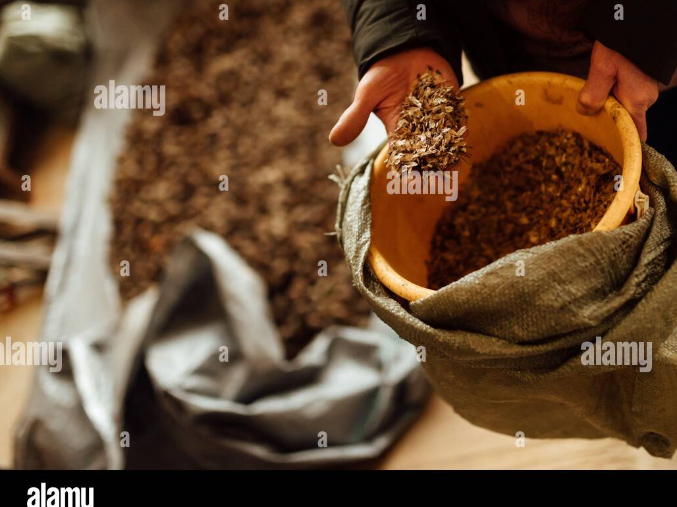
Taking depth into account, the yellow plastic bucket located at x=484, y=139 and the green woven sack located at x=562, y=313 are 10.1 inches apart.
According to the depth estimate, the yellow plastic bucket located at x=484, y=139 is 40.3 inches from the camera.
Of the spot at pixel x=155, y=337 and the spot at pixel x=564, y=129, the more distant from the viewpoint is the spot at pixel x=155, y=337.
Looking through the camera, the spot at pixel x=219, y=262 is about 58.8 inches away.
